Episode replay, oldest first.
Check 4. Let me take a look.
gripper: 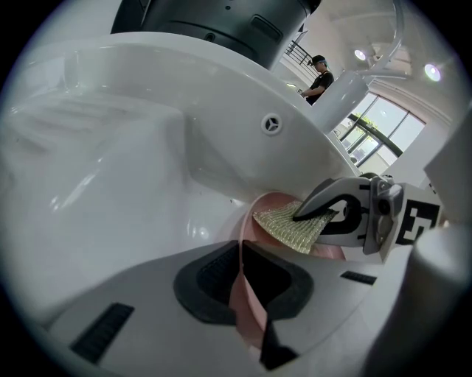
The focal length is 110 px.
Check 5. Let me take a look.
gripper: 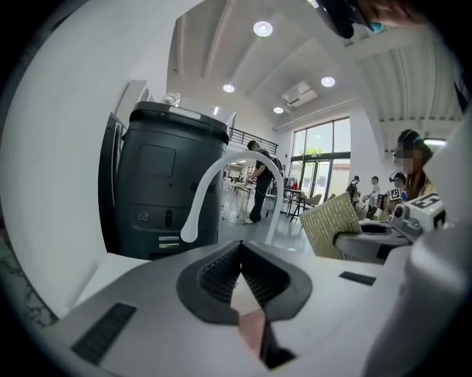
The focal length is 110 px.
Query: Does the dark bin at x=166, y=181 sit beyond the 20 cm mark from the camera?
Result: yes
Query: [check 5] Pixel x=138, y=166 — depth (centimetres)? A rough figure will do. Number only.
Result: 37
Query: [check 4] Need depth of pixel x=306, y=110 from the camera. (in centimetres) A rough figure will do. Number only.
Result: 17
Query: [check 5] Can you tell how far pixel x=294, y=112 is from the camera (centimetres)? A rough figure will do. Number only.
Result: 445
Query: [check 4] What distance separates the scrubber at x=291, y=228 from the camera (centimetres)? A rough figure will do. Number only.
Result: 14
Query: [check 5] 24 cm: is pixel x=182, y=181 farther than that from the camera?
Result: yes
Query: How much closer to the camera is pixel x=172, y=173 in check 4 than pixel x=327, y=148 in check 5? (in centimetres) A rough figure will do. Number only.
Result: 355
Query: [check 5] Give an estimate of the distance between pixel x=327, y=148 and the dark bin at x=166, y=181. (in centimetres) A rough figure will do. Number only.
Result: 531
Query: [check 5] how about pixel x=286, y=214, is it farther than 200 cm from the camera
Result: yes
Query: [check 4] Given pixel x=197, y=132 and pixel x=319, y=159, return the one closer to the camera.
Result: pixel x=197, y=132
